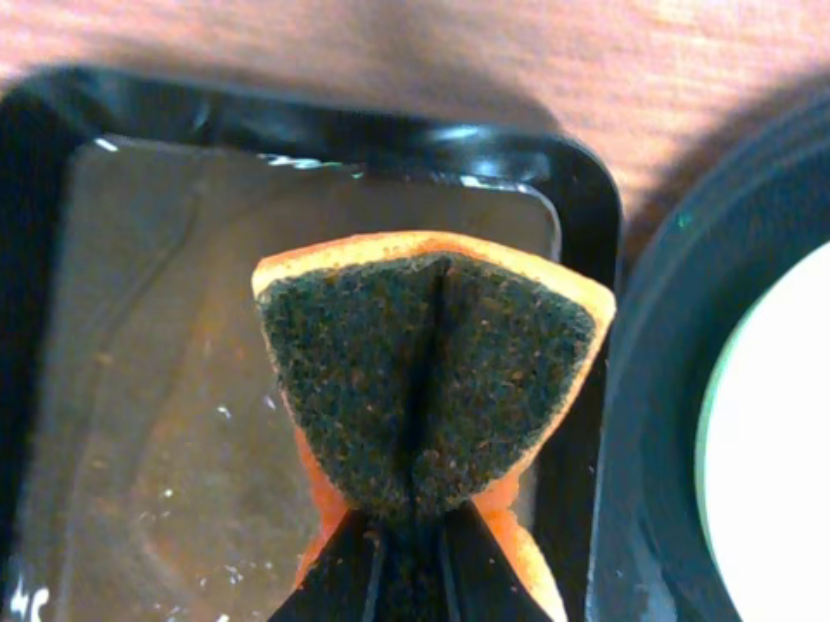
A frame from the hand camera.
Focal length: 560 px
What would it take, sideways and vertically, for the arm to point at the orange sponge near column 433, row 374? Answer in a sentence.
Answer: You'd go 0.004 meters right and 0.026 meters up.
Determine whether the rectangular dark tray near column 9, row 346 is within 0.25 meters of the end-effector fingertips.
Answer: yes
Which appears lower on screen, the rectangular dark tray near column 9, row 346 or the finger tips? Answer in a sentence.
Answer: In the picture, the finger tips appear lower than the rectangular dark tray near column 9, row 346.
